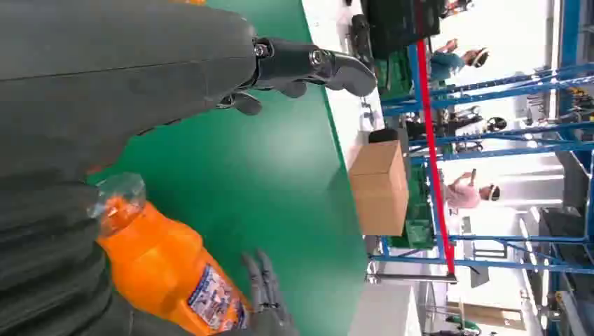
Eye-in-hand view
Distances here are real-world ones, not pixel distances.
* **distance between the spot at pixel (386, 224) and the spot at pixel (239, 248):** 53 cm.
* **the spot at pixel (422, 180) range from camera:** 253 cm.
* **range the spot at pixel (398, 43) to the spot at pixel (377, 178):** 127 cm.
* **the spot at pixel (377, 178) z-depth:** 79 cm.
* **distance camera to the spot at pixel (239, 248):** 42 cm.
